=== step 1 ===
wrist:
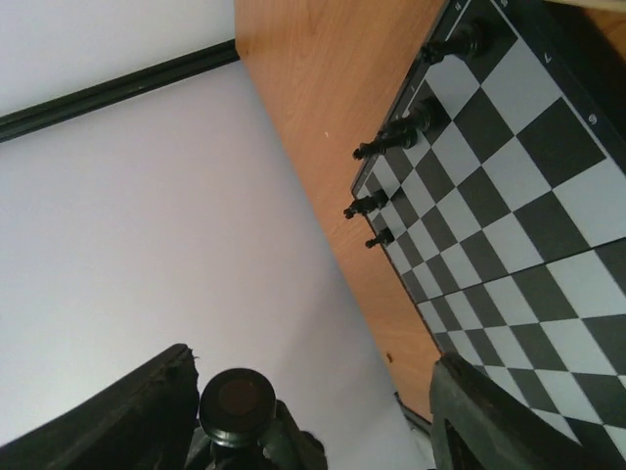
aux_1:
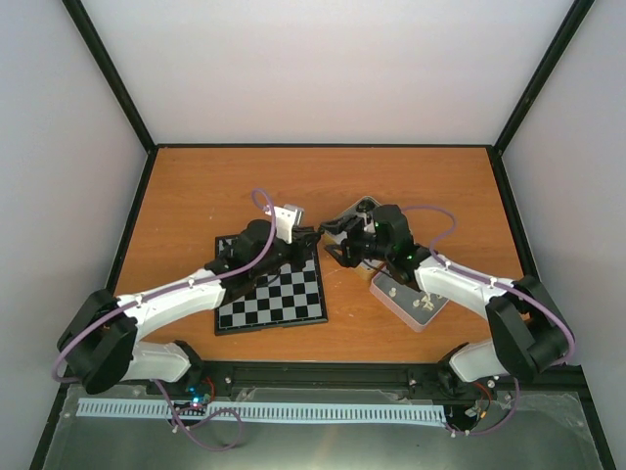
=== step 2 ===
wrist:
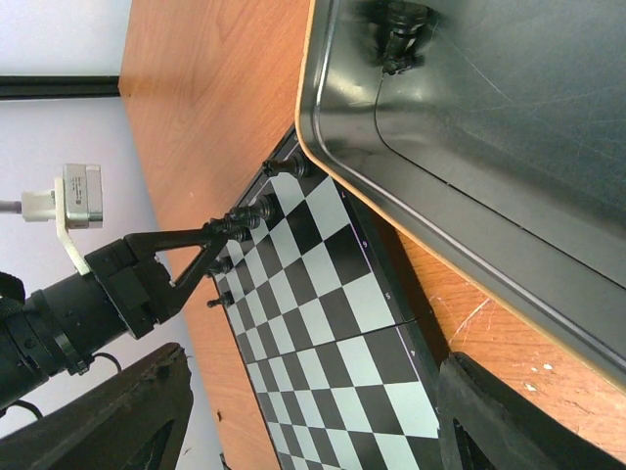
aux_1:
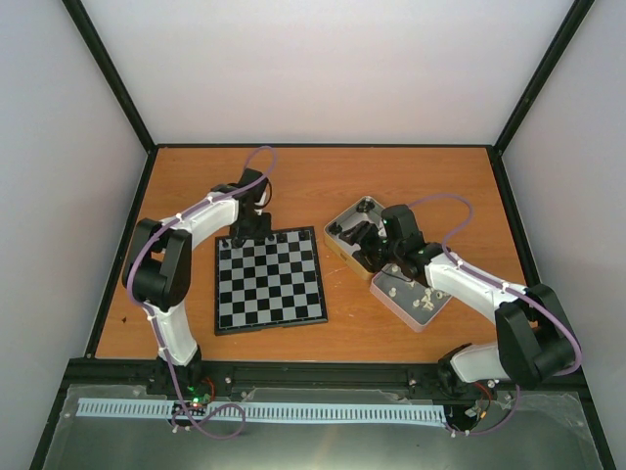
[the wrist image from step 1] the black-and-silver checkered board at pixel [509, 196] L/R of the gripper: right
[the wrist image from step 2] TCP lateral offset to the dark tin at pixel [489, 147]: 0.072 m to the right
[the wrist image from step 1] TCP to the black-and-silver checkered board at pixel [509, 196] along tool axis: 0.127 m
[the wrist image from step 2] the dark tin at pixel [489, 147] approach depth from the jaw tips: 0.091 m
